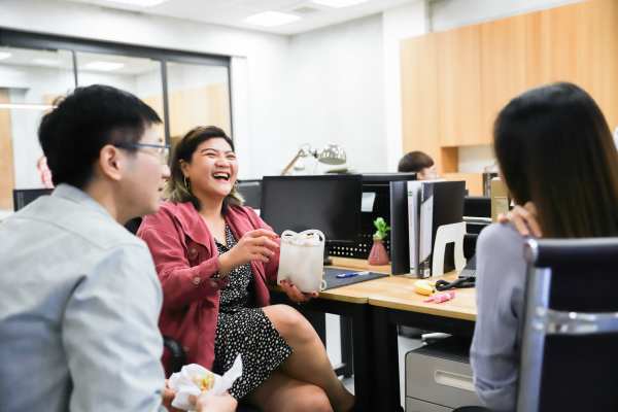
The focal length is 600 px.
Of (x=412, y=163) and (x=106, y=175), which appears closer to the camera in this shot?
(x=106, y=175)

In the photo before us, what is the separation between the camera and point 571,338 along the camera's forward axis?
2.89ft

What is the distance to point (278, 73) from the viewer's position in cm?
745

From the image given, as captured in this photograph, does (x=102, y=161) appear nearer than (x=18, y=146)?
Yes

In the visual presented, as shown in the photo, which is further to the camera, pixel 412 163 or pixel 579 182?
pixel 412 163

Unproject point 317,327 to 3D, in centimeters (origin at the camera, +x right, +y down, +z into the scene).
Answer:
(4, 61, 302)

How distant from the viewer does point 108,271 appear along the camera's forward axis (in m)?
0.90

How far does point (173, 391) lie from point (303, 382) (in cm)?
77

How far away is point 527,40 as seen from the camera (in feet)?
16.9

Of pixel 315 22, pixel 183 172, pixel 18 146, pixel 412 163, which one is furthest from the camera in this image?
pixel 315 22

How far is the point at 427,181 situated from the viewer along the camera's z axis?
221cm

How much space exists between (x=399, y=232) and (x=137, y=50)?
4792 mm

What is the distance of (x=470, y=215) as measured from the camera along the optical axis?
2822mm

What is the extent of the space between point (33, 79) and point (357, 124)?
343 centimetres

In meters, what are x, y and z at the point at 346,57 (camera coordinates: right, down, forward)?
(0.44, -1.74, 6.96)

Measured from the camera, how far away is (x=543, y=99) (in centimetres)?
102

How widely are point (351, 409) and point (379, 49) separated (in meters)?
5.24

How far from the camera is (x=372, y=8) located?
6.40 metres

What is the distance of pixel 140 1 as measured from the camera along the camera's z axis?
18.6 feet

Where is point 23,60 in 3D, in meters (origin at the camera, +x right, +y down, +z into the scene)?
(-2.62, -1.34, 5.46)

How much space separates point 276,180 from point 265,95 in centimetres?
476

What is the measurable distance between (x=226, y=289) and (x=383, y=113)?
4.91m

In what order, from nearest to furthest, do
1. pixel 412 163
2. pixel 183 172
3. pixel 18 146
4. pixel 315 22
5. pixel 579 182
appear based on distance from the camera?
pixel 579 182 → pixel 183 172 → pixel 412 163 → pixel 18 146 → pixel 315 22
